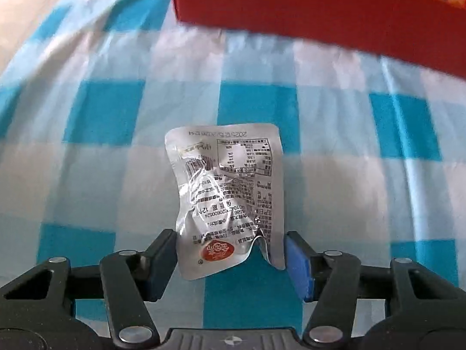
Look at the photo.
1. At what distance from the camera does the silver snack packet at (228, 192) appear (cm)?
15.2 centimeters
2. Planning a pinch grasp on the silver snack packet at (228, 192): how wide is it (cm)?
5.1 centimeters
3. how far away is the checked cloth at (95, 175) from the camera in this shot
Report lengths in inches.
7.9 inches
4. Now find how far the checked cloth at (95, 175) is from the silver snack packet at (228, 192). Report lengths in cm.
10.1 centimeters
